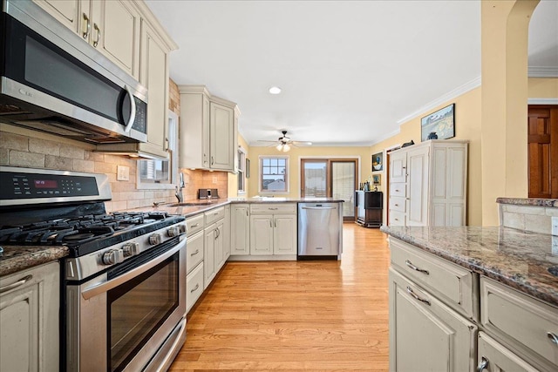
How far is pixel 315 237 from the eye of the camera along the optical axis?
11.5ft

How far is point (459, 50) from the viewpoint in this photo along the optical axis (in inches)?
92.7

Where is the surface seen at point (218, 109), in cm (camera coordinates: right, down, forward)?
(-91, -115, 354)

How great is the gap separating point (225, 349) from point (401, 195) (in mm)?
3443

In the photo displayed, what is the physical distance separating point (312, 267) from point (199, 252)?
1684mm

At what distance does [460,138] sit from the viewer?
131 inches

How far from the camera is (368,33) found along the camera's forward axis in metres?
2.07

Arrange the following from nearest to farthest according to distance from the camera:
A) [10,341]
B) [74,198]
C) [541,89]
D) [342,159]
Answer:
[10,341] → [74,198] → [541,89] → [342,159]

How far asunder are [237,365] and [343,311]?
1.03 metres

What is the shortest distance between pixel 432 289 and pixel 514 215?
2.55 ft

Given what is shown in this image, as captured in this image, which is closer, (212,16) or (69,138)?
(69,138)

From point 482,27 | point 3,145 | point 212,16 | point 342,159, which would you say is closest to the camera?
point 3,145

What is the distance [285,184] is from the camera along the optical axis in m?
7.39

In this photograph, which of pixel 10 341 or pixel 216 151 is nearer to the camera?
pixel 10 341

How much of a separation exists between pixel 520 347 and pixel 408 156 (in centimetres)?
356

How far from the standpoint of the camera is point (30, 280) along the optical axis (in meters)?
0.68

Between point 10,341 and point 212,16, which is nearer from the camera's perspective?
point 10,341

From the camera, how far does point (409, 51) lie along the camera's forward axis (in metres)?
2.36

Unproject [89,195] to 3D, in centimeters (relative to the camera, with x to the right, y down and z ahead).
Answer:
(-115, 6, 143)

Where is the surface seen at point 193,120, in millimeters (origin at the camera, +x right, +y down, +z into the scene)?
(-1148, -883, 3178)

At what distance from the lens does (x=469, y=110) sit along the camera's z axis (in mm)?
3178

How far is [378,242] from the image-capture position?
4625mm

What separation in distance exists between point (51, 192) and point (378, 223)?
638 cm
